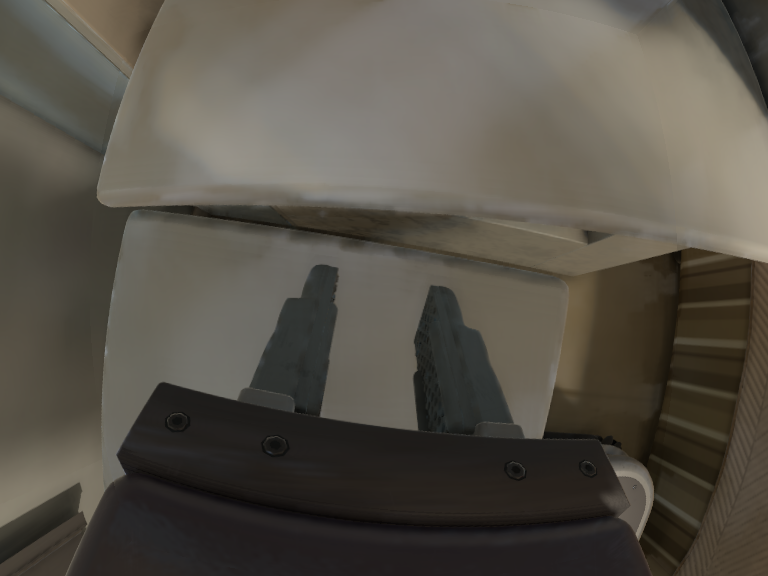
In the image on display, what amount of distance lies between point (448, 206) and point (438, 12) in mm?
108

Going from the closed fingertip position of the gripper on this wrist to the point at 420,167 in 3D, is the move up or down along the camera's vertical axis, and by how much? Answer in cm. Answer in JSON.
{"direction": "up", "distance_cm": 5.7}

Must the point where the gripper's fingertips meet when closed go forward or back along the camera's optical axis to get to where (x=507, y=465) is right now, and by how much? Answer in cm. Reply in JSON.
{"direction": "back", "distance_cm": 9.2}

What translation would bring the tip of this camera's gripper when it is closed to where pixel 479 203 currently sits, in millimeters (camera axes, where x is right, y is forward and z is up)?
(42, -4, 42)

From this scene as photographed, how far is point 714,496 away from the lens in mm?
403

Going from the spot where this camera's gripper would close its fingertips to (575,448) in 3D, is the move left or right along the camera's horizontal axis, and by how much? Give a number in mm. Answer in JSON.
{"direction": "right", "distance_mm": 43}

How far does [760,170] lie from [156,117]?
360mm

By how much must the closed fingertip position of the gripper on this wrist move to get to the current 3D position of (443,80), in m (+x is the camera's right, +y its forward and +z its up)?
(0.030, -0.001, 0.102)

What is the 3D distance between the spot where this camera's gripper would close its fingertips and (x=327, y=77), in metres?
0.108

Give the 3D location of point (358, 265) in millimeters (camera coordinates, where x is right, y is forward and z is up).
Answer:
(-17, 247, 15)

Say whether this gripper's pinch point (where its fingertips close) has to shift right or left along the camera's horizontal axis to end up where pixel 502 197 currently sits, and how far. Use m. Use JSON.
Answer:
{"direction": "right", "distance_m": 0.052}

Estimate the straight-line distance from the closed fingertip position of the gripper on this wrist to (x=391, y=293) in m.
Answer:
0.092

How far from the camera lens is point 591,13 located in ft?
0.506

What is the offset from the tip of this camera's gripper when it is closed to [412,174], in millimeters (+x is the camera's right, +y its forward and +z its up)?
(14, -4, 54)

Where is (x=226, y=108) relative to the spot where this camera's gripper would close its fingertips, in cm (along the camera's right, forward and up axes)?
(-7.3, 0.1, 9.3)

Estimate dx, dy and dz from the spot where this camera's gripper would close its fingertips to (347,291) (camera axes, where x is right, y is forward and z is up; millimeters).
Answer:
(-22, 92, 5)

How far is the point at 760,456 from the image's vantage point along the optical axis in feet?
1.109

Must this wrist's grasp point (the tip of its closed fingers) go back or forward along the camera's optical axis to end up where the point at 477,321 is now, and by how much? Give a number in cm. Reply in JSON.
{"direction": "forward", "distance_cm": 8.8}

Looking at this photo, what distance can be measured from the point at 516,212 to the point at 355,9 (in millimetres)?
133

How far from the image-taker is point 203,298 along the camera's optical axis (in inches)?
9.78
